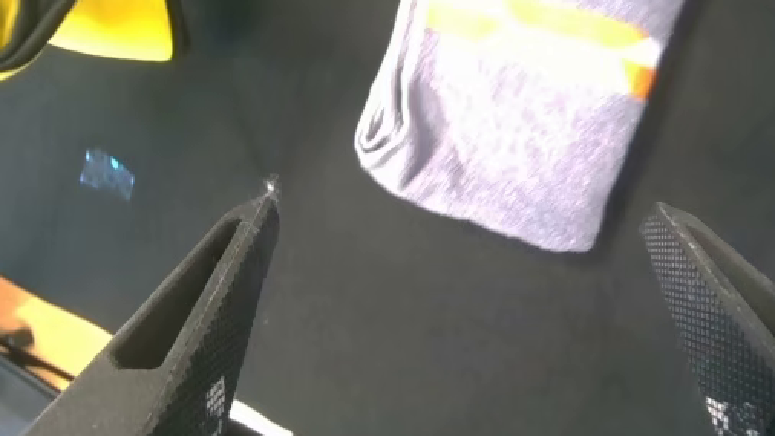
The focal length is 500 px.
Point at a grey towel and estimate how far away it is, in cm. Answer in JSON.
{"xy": [506, 104], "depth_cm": 29.8}
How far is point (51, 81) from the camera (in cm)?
46.5
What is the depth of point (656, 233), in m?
0.122
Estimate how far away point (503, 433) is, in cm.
36.9
